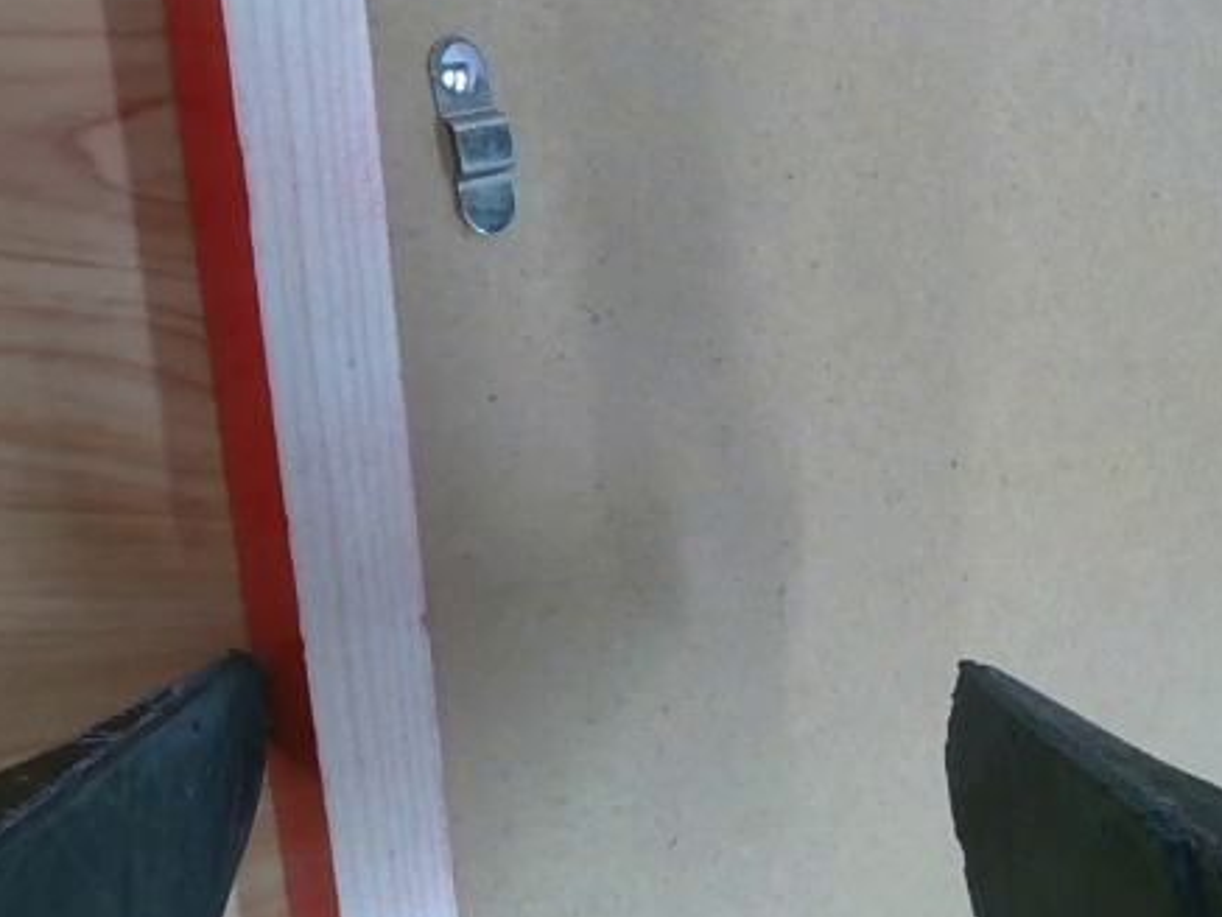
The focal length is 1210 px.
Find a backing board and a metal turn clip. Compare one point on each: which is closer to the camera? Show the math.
Backing board: pixel (968, 286), depth ≈ 20.1 cm
Metal turn clip: pixel (473, 132), depth ≈ 14.6 cm
Depths: 14.6 < 20.1
Closer to the camera: metal turn clip
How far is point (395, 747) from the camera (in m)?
0.148
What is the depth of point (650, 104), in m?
0.160
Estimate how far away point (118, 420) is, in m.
0.139
